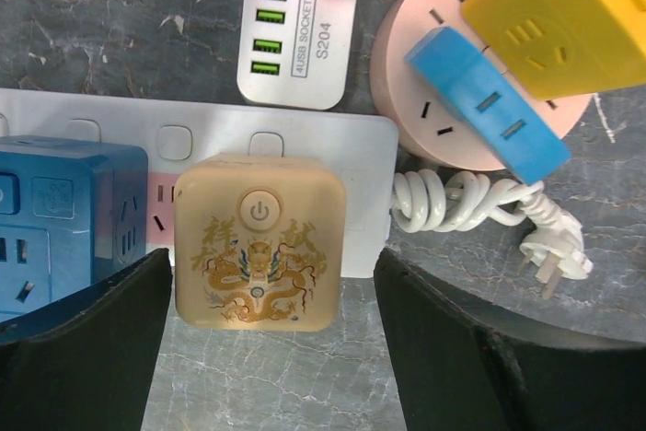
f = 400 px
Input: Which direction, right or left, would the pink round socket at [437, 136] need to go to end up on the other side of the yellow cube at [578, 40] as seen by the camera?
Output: right
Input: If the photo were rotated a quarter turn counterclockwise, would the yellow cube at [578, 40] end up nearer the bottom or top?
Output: top
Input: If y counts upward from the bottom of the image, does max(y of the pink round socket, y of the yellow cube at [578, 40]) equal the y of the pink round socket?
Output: no
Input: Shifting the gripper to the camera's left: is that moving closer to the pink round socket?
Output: no
